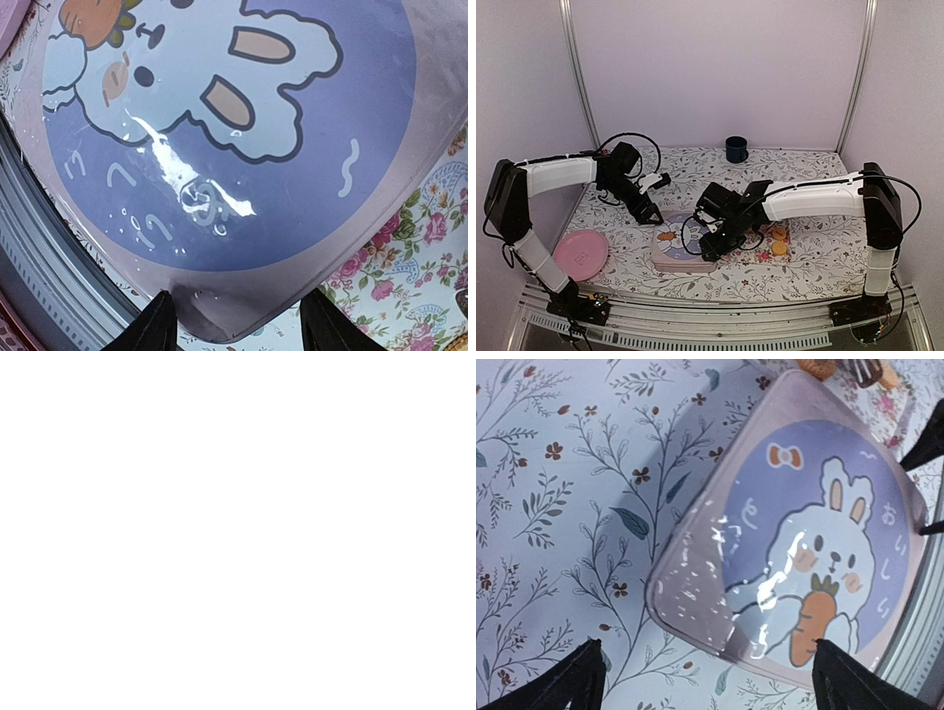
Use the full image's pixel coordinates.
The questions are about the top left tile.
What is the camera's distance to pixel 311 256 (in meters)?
0.075

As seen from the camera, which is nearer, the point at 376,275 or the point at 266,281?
the point at 266,281

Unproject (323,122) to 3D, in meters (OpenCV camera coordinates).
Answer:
(0.026, -0.015, 0.069)

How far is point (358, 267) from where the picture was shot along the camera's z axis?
12.8 centimetres

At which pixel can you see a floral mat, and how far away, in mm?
(409, 241), 119 mm

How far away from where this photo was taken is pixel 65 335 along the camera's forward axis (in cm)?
21.4

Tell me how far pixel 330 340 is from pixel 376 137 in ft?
0.211

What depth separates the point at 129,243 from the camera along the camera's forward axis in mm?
93

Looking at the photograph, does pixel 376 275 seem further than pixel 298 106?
Yes

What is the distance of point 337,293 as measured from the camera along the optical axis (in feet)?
0.436

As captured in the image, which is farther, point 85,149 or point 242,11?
point 85,149

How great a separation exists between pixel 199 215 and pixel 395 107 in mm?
71

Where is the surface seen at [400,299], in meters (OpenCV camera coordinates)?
(0.108, 0.082, 0.123)

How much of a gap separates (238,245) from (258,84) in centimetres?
5.2

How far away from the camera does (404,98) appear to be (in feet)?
0.195

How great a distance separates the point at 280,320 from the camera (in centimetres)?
14.6

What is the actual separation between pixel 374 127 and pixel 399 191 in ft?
0.067

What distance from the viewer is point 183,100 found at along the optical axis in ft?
0.262
